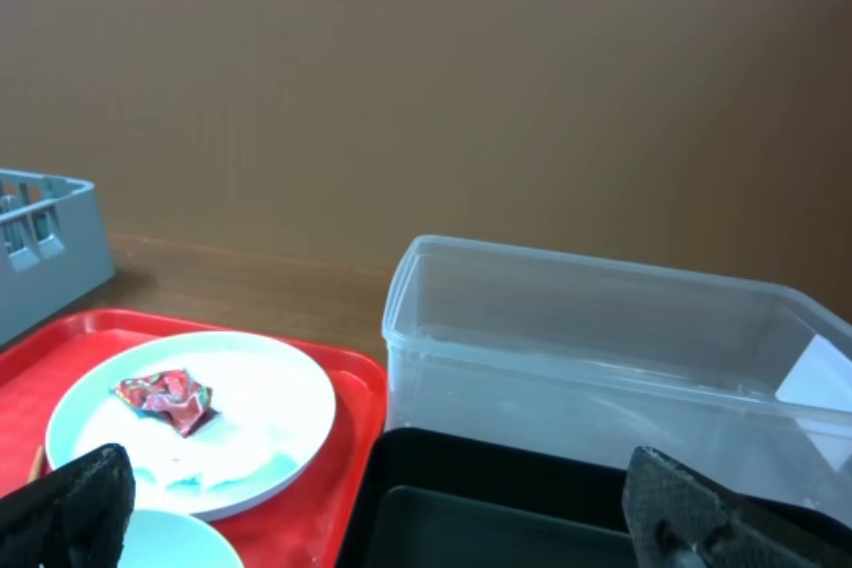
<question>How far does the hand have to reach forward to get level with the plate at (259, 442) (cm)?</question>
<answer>about 19.9 centimeters</answer>
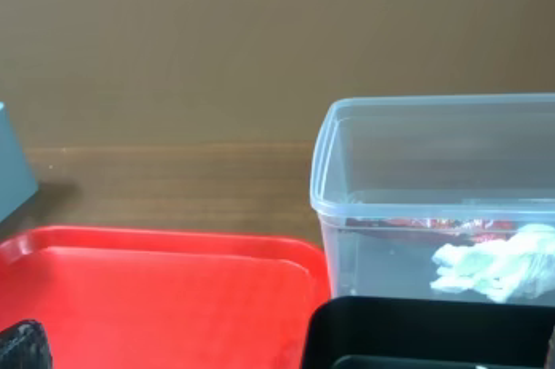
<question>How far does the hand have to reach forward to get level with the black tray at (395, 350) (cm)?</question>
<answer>about 17.0 centimeters</answer>
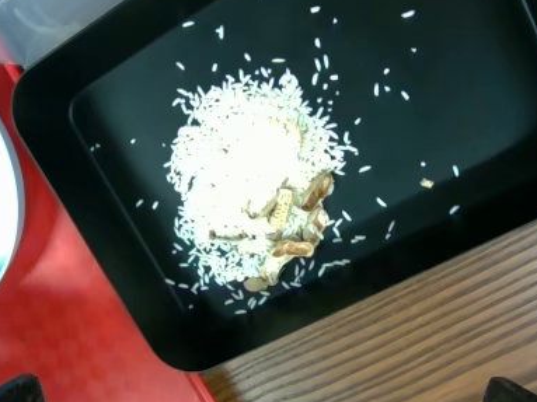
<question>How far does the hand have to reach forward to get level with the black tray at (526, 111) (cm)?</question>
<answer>about 17.4 centimeters</answer>
